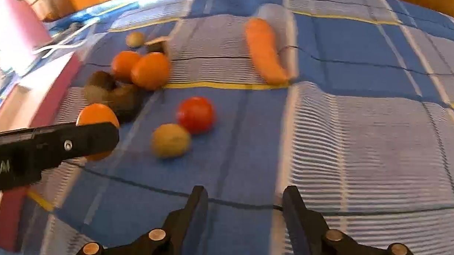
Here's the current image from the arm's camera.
Query: If a person looks straight into the lens, is the small yellow-green fruit at (x=170, y=142) on their right side relative to the carrot?
Result: Yes
Query: Turn the photo upside down with a half-turn. Is the carrot then to the right or left of the small yellow-green fruit at (x=170, y=142)?
Result: Left
